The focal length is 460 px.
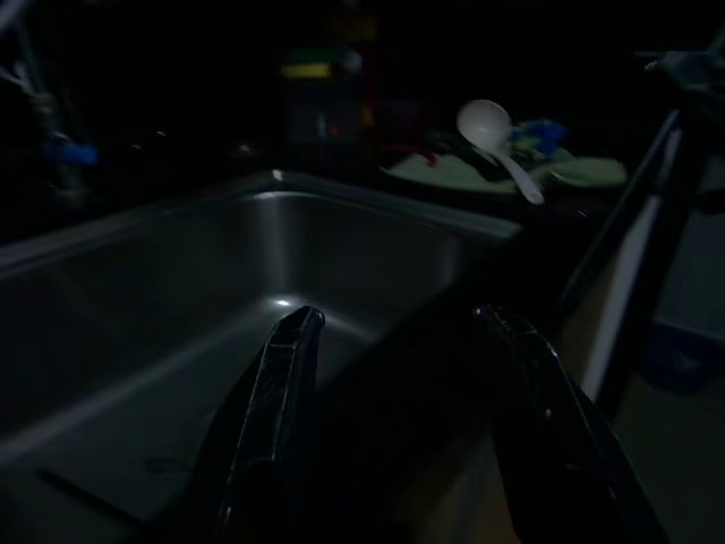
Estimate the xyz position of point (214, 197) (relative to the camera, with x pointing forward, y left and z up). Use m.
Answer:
(0.617, 0.203, 0.096)

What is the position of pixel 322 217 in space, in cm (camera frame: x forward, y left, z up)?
(63.7, 5.9, 7.2)

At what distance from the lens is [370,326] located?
643 millimetres

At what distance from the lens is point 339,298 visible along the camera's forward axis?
664 millimetres

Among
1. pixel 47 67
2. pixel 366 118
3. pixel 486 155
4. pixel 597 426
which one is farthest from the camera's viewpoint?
pixel 366 118

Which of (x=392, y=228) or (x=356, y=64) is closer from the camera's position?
(x=392, y=228)

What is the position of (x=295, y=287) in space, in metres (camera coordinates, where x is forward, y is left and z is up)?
(0.689, 0.105, -0.027)

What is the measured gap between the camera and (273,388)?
7.9cm

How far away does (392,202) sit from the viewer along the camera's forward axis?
0.584 m

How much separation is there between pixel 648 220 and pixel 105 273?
0.768 m

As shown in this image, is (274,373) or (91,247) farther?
(91,247)

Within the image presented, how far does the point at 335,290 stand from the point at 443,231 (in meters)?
0.198

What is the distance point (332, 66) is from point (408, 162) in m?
0.254

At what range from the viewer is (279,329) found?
0.098 m

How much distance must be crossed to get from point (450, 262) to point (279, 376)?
0.480 m

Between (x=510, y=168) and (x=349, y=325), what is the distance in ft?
0.991

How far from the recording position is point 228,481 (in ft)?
0.208

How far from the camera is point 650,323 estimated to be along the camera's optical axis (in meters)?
0.774

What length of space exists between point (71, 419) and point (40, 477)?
0.068 m

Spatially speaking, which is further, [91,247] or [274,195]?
[274,195]

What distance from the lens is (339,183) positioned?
0.634 metres

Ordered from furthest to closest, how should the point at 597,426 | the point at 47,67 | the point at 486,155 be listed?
1. the point at 486,155
2. the point at 47,67
3. the point at 597,426

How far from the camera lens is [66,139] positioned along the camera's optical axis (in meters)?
0.490
